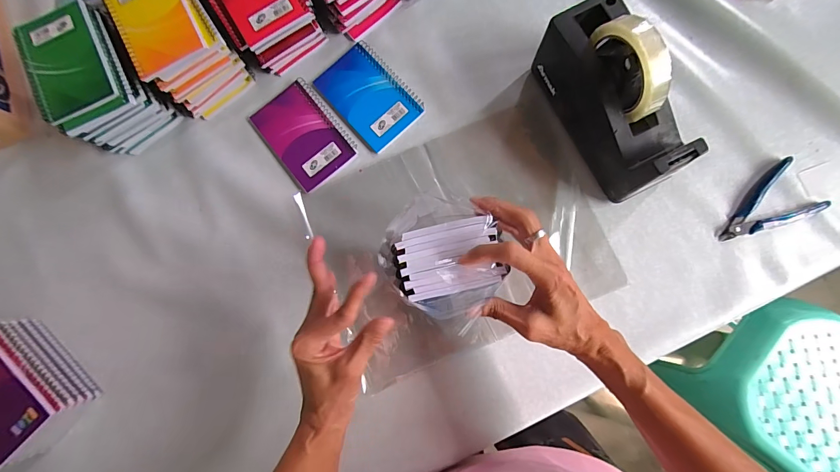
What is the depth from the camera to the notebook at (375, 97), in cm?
47.3
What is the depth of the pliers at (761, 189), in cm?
41.9
